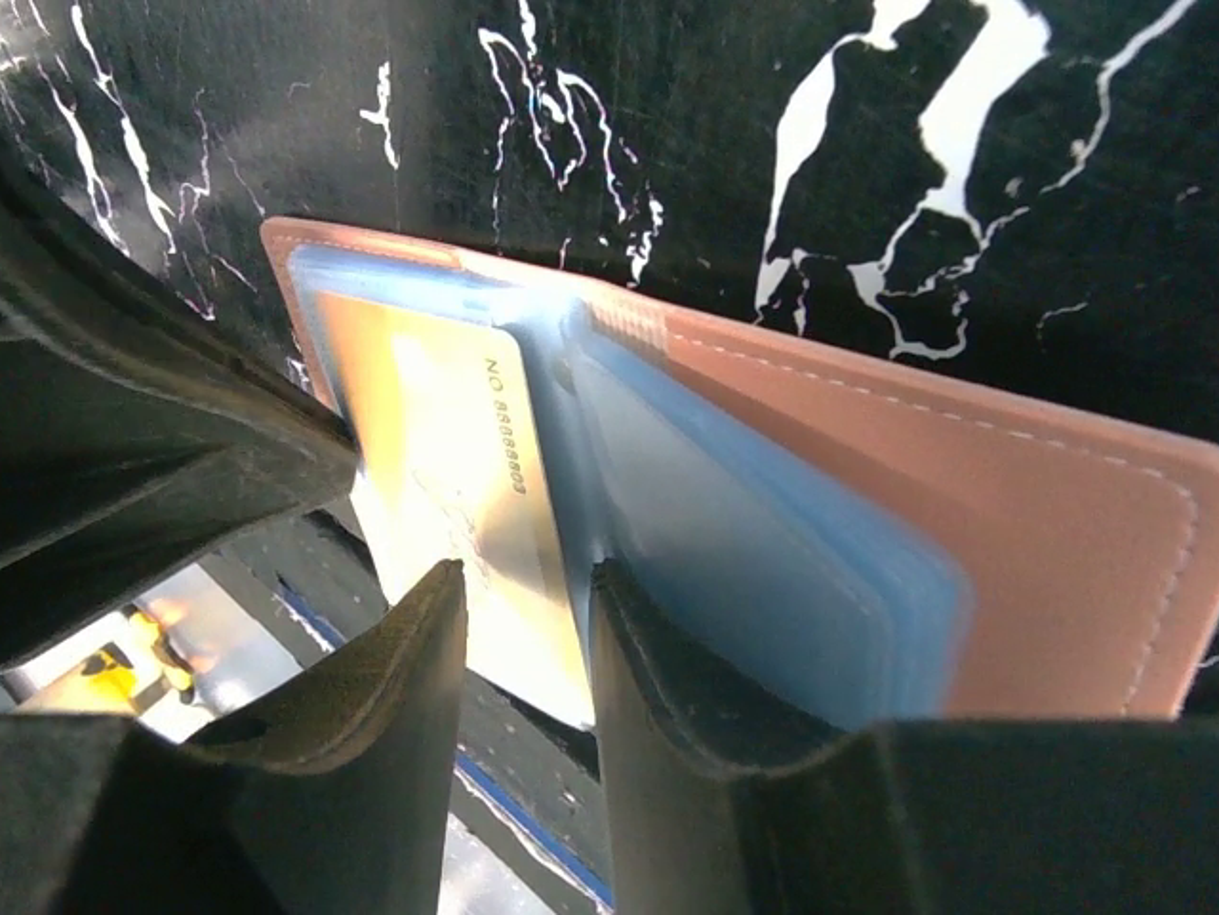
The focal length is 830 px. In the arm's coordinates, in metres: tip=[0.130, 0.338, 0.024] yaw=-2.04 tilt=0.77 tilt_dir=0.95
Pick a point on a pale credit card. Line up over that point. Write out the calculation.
Pale credit card: pixel (448, 494)
Spot straight below the gripper: (534, 565)
Error right in the image: about -0.022 m
Error up in the image: about 0.003 m
Image right, in the arm's axes = (cos(yaw), sin(yaw)) = (cos(-2.04), sin(-2.04)) = (-0.452, -0.892)
Image up, in the arm's axes = (-sin(yaw), cos(yaw)) = (0.892, -0.452)
Move = error right * image right + error up * image up = -0.022 * (-0.452, -0.892) + 0.003 * (0.892, -0.452) = (0.013, 0.018) m
Goal = tip + move = (0.130, 0.338) + (0.013, 0.018) = (0.143, 0.356) m
Distance to move = sqrt(0.013^2 + 0.018^2) = 0.022 m
Lined up to begin with (within 0.02 m)? 0.022 >= 0.02, so no
